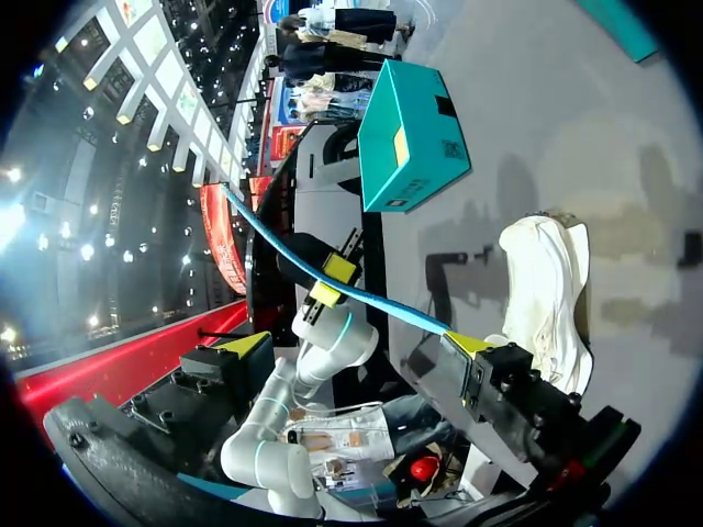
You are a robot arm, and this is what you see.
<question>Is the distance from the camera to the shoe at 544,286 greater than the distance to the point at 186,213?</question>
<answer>no</answer>
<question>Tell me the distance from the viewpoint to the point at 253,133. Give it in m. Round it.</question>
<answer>Maybe 7.04 metres.</answer>
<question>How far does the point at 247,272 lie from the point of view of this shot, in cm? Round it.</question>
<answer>About 252 centimetres.</answer>
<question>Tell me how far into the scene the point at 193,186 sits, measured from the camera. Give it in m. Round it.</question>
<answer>5.85 metres, roughly.</answer>
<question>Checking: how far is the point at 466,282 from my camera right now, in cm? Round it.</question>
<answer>I'd estimate 45 centimetres.</answer>
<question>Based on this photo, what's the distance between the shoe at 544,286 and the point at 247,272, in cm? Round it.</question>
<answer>That's roughly 276 centimetres.</answer>
